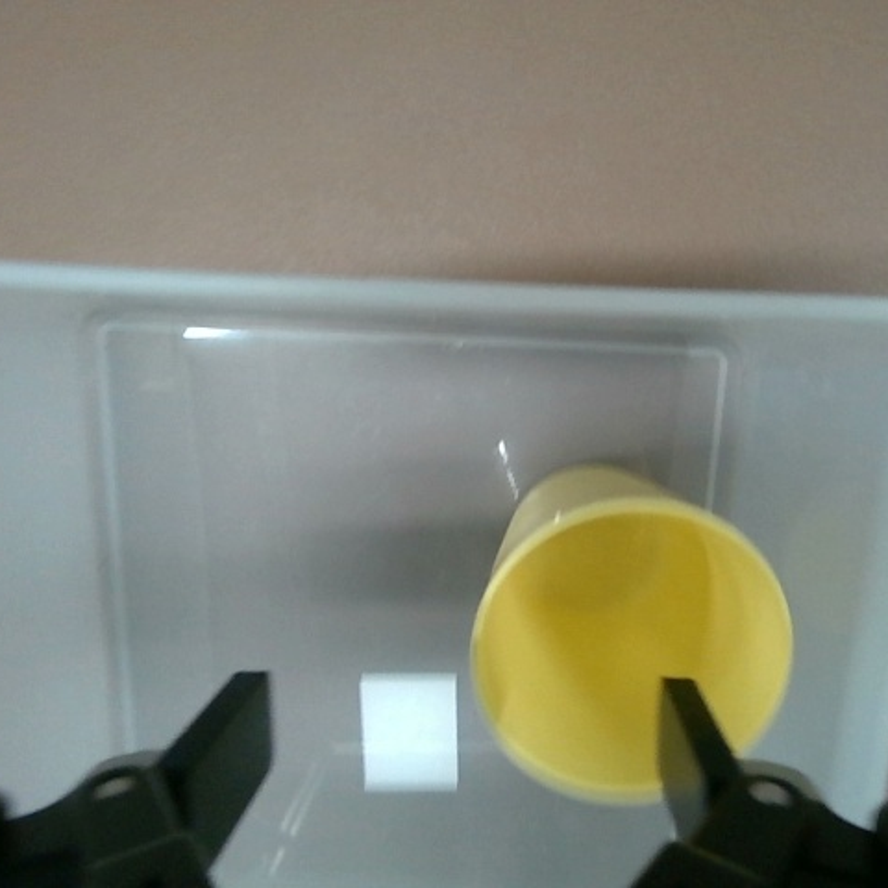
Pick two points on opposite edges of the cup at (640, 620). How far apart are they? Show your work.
Physical size ≈ 8.0 cm
Edges: (575, 797), (685, 502)
Size in the image = sqrt((685 - 575)^2 + (797 - 502)^2) = 315 px
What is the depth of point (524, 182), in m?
0.23
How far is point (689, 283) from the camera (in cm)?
24.0
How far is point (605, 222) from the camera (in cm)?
23.7
